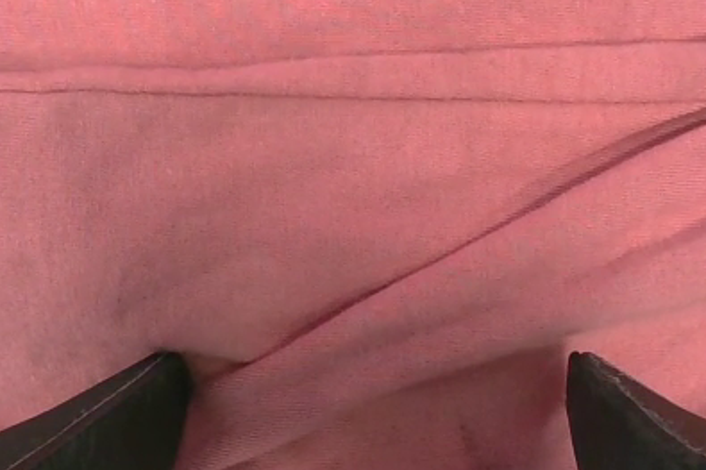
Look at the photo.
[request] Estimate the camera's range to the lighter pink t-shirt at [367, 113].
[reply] 5.5 in
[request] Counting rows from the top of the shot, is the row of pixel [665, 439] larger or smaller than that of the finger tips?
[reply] larger
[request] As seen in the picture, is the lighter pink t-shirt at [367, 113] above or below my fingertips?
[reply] above
